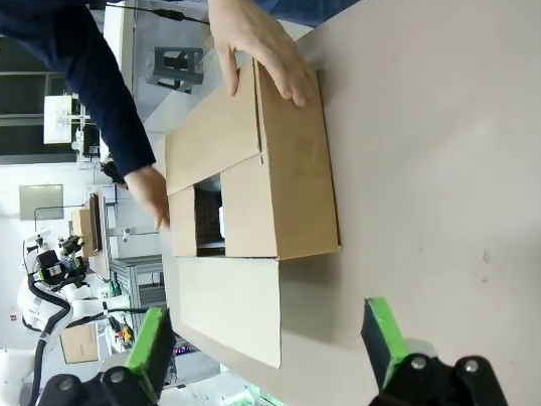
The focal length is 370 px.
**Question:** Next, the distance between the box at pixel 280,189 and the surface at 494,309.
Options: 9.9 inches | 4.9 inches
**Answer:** 9.9 inches

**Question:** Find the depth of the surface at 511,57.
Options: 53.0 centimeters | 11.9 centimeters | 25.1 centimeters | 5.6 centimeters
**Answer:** 25.1 centimeters

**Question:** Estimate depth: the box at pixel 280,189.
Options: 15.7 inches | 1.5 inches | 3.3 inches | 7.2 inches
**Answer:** 15.7 inches

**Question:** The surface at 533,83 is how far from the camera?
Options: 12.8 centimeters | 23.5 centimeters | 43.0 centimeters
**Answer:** 23.5 centimeters

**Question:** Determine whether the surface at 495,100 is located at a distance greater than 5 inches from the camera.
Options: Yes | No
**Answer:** Yes

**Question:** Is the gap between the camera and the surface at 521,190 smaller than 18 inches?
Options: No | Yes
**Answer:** Yes

